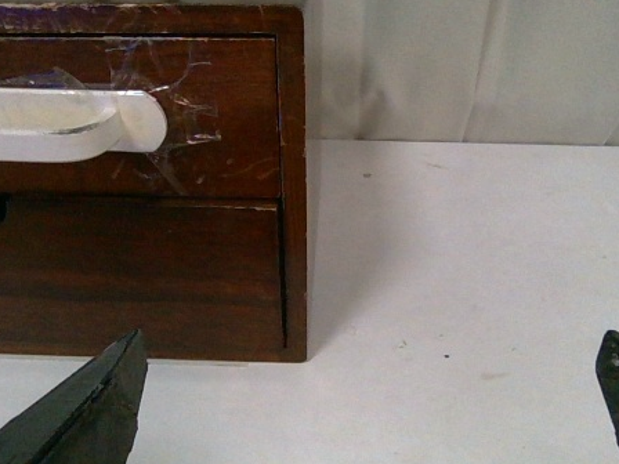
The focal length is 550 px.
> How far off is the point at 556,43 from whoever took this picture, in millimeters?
roughly 557 mm
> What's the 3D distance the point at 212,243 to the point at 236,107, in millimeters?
roughly 76 mm
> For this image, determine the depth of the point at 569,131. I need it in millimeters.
roughly 620 mm
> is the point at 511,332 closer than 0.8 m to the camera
yes
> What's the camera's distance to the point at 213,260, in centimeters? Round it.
roughly 29 cm
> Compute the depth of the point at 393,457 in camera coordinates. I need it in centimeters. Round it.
roughly 29 cm
